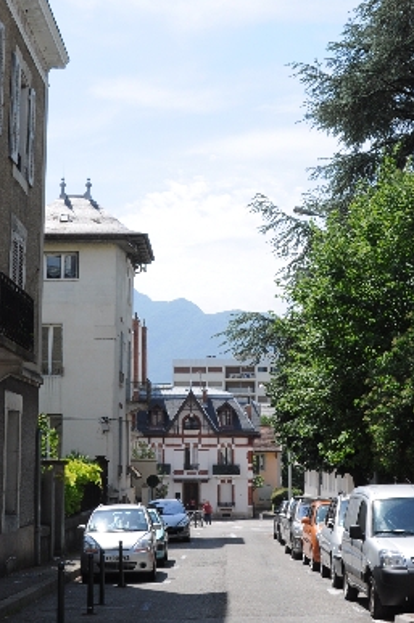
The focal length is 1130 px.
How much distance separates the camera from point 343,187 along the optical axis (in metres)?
30.9

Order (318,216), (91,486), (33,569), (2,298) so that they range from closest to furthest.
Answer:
(2,298) < (33,569) < (318,216) < (91,486)

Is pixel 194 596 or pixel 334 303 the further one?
pixel 334 303

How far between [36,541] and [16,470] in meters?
2.61

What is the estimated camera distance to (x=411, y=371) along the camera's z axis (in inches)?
977

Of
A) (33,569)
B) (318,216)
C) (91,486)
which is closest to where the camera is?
(33,569)

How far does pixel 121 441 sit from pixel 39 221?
2484 cm

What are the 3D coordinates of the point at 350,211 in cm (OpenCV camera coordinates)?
(370, -258, 2900)

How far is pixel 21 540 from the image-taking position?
24.0 m

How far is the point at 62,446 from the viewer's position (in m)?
46.4

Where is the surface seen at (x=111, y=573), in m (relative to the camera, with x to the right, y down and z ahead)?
(-1.90, 5.26, 22.62)

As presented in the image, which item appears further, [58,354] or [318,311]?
[58,354]

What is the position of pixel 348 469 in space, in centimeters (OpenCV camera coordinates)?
(415, 462, 3300)

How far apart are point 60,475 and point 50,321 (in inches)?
723

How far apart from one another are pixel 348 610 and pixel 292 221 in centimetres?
1827

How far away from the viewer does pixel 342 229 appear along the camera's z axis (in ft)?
95.6

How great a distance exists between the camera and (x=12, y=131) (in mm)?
22866

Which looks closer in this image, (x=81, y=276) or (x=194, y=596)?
(x=194, y=596)

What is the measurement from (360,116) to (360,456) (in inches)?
354

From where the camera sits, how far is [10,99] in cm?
2285

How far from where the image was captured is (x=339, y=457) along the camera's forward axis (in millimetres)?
29408

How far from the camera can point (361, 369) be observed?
2698 centimetres

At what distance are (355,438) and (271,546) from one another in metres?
16.6
